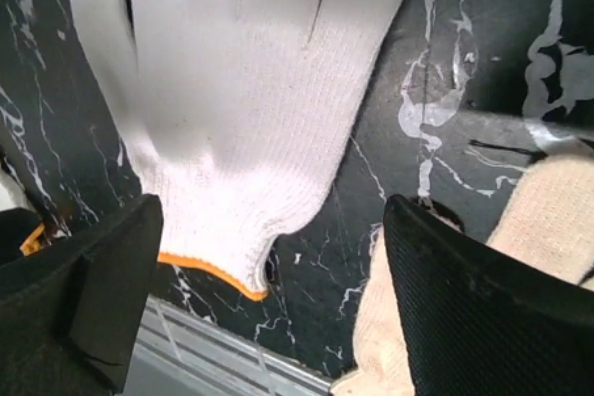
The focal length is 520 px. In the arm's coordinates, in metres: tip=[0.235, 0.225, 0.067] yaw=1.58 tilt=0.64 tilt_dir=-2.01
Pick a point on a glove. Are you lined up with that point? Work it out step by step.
Glove: pixel (235, 88)
Spot straight below the gripper: (351, 127)
Error right in the picture ≈ -0.051 m
Error up in the picture ≈ 0.001 m
Picture right, in the arm's axes = (cos(yaw), sin(yaw)) = (cos(1.58), sin(1.58)) = (-0.009, 1.000)
Picture up, in the arm's axes = (-sin(yaw), cos(yaw)) = (-1.000, -0.009)
Move = error right * picture right + error up * picture up = -0.051 * (-0.009, 1.000) + 0.001 * (-1.000, -0.009) = (-0.001, -0.051) m
Target = tip + move = (0.235, 0.225) + (-0.001, -0.051) = (0.234, 0.174) m
Length of the move = sqrt((-0.001)^2 + (-0.051)^2) = 0.051 m
Lined up (within 0.02 m)? 0.051 >= 0.02, so no
